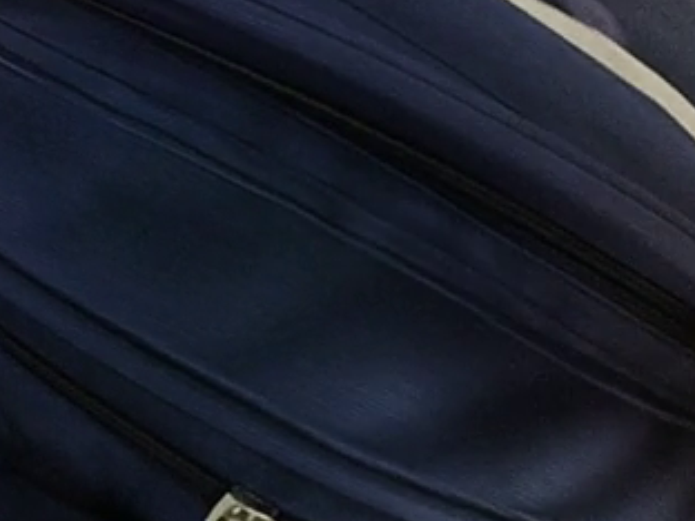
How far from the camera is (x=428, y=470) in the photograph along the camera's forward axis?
0.344 ft

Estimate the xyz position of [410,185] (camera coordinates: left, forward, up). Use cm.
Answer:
(-1.0, 11.4, 1.1)

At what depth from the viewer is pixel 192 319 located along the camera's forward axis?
10.3 centimetres

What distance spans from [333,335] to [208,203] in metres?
0.026

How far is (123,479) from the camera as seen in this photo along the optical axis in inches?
4.21

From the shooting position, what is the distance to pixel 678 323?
11.7 centimetres

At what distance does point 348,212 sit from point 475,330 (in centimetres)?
2.6

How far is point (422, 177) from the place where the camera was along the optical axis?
114 millimetres

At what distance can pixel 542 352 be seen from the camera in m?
0.116

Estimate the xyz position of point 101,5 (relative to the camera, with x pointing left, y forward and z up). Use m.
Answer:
(0.036, 0.105, 0.039)

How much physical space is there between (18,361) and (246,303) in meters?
0.035

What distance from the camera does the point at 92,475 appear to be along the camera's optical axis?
107 millimetres

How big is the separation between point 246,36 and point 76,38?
0.084 ft

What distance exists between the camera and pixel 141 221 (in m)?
0.105

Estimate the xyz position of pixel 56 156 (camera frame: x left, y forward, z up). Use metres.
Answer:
(0.042, 0.103, 0.015)

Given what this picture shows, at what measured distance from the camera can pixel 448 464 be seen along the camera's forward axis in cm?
10.7

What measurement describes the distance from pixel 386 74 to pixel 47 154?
0.051m

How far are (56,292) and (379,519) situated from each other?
0.056 metres
